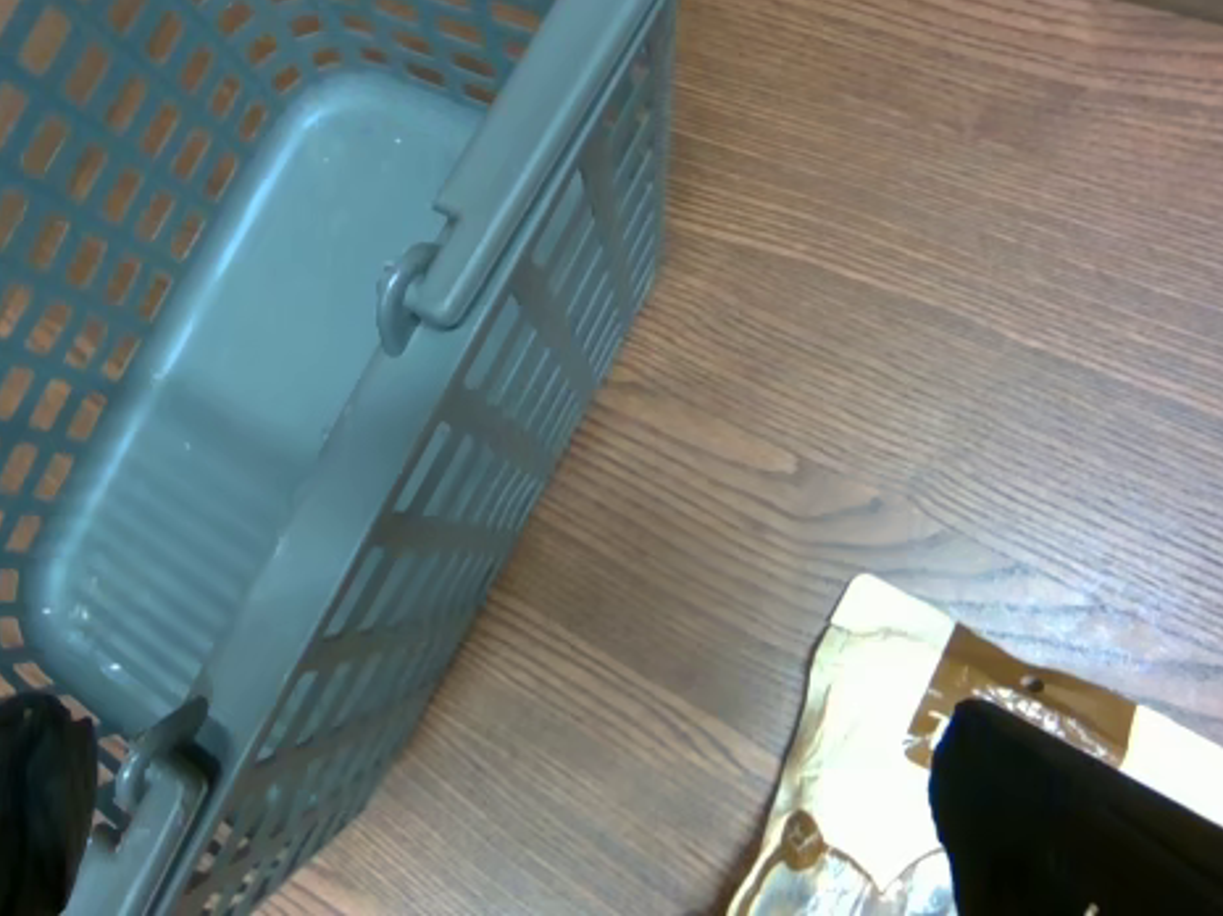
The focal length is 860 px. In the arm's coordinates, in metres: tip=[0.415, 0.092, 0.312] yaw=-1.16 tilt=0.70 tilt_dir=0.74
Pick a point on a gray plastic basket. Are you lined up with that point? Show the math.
Gray plastic basket: pixel (151, 261)
Spot straight below the gripper: (664, 651)
Gap right in the picture ≈ -0.249 m
Gap up in the picture ≈ 0.191 m
Picture right, in the arm's axes = (cos(yaw), sin(yaw)) = (cos(-1.16), sin(-1.16)) = (0.399, -0.917)
Picture up, in the arm's axes = (-sin(yaw), cos(yaw)) = (0.917, 0.399)
Move = gap right · picture right + gap up · picture up = -0.249 · (0.399, -0.917) + 0.191 · (0.917, 0.399) = (0.076, 0.305) m
Goal = tip + move = (0.415, 0.092) + (0.076, 0.305) = (0.491, 0.397) m
Distance to move = √(0.076² + 0.305²) = 0.314 m
Lined up (within 0.02 m)? 0.314 ≥ 0.02, so no
